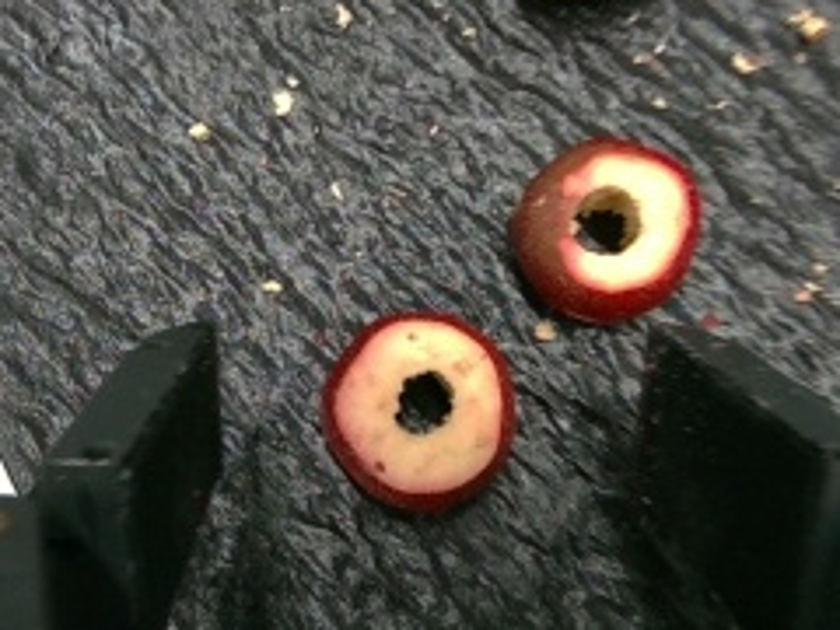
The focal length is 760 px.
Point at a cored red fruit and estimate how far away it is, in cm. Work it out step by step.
Position in the image: (418, 393)
Edges: (353, 343), (489, 479)
Size in pixels = sqrt((489 - 353)^2 + (479 - 343)^2) = 192 px
Real size: about 2.9 cm
Depth = focal length * real size / size in pixels = 760 * 2.9 / 192 = 11.5 cm
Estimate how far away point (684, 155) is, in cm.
13.3
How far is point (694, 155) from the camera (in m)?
0.133
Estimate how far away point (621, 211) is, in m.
0.123
